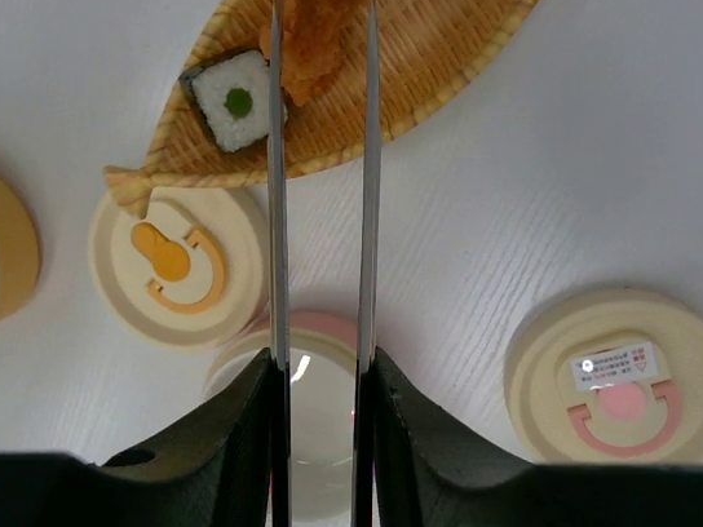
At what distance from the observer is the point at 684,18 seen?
242 mm

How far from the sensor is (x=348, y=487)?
293 mm

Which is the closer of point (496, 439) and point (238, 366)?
point (238, 366)

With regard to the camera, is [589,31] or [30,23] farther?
[30,23]

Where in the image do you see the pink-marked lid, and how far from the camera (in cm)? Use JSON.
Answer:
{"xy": [619, 371], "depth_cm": 26.7}

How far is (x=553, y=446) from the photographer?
0.290m

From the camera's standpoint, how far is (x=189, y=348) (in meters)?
0.308

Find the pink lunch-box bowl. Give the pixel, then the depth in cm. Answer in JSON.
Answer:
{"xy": [322, 331], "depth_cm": 27.3}

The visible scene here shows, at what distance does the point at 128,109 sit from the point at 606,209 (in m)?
0.273

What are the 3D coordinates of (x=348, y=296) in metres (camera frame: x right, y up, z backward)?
(-0.002, -0.020, -0.301)

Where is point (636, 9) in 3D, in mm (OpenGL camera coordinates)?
(134, 119, -245)

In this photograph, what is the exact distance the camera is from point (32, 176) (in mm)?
319

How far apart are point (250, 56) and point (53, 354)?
10.05 inches

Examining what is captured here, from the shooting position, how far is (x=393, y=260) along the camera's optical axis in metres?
0.291

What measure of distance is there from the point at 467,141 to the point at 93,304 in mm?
260

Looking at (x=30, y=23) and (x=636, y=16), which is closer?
(x=636, y=16)

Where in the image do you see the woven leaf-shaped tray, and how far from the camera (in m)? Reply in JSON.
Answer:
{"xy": [440, 49], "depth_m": 0.250}

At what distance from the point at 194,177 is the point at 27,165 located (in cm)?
14.6

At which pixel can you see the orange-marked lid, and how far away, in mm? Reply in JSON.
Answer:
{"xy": [175, 262], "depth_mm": 296}

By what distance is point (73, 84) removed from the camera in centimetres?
30.0

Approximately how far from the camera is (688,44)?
0.802 feet
